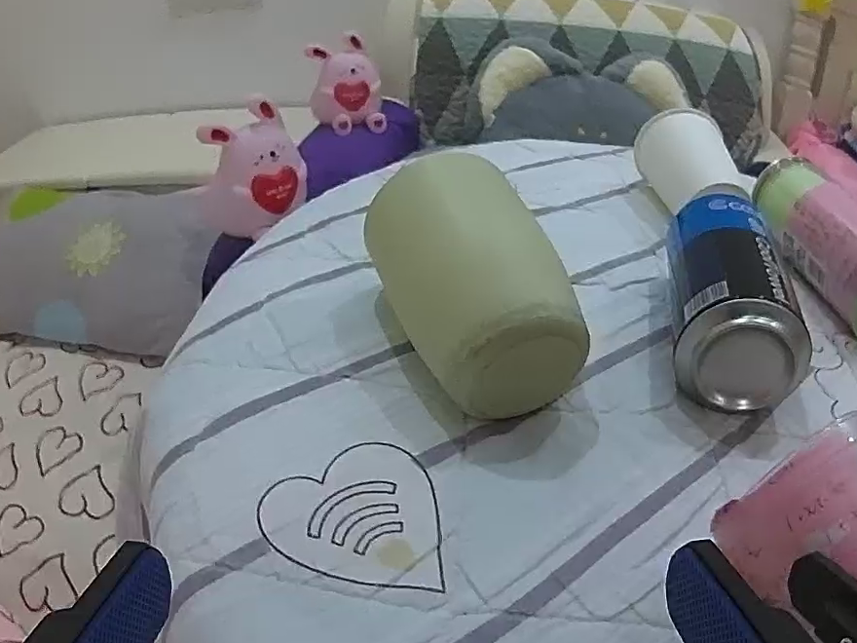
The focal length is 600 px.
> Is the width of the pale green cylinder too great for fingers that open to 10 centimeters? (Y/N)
N.
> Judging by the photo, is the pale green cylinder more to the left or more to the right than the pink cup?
Left.
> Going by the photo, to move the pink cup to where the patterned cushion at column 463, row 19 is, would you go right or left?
Left.
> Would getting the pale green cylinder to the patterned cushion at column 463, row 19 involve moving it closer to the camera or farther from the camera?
Farther.
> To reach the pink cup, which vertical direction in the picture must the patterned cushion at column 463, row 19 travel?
Down.
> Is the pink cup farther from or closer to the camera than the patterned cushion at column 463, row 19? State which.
Closer.
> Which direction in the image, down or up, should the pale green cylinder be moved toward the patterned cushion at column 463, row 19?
Up.
